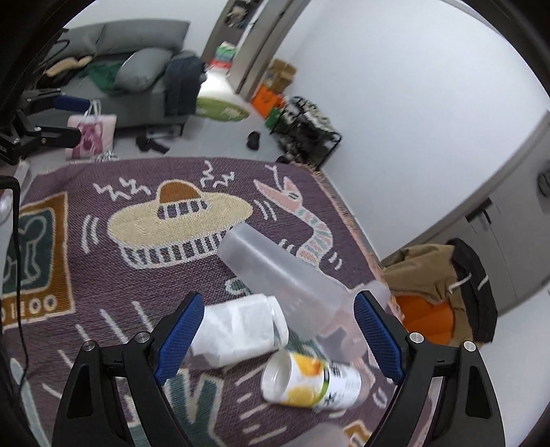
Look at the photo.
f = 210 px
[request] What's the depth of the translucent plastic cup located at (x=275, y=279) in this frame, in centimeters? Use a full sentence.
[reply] From the lens, the translucent plastic cup located at (x=275, y=279) is about 23.5 centimeters away.
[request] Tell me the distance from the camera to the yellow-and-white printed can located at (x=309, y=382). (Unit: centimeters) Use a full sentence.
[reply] Measured from the camera, the yellow-and-white printed can located at (x=309, y=382) is 17.4 centimeters away.
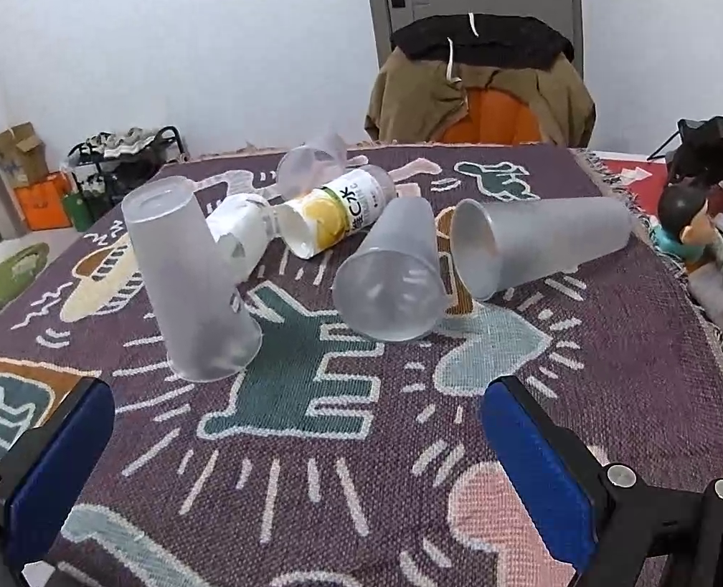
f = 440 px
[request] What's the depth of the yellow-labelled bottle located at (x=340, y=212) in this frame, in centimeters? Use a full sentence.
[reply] From the lens, the yellow-labelled bottle located at (x=340, y=212) is about 44.3 centimeters away.
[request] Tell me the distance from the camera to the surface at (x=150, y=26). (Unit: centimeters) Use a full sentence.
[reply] Measured from the camera, the surface at (x=150, y=26) is 160.3 centimeters away.
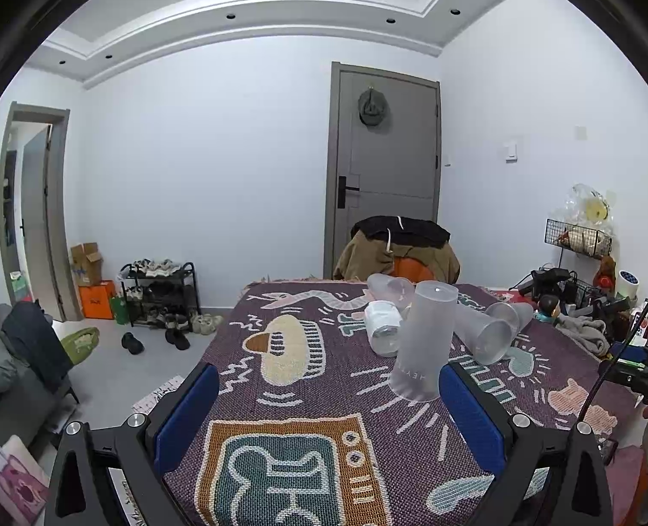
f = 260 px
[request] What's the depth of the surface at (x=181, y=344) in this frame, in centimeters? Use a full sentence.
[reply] From the lens, the surface at (x=181, y=344) is about 155.4 centimeters away.
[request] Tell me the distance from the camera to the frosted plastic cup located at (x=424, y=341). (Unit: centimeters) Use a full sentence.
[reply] Measured from the camera, the frosted plastic cup located at (x=424, y=341) is 29.2 centimeters away.
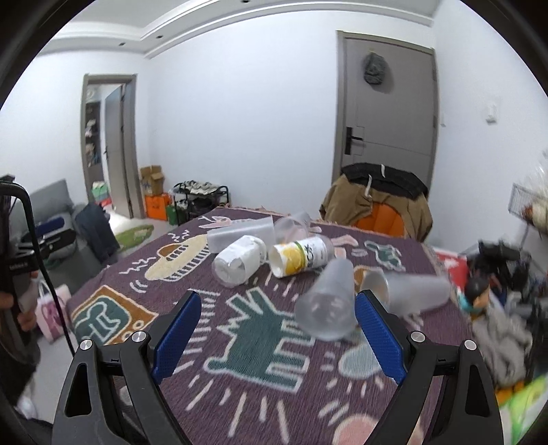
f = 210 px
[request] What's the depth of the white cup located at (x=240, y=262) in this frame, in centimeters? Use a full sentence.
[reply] From the lens, the white cup located at (x=240, y=262) is about 35.9 centimeters away.
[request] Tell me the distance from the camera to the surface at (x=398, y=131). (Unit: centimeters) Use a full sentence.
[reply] Measured from the camera, the surface at (x=398, y=131) is 135.9 centimeters away.
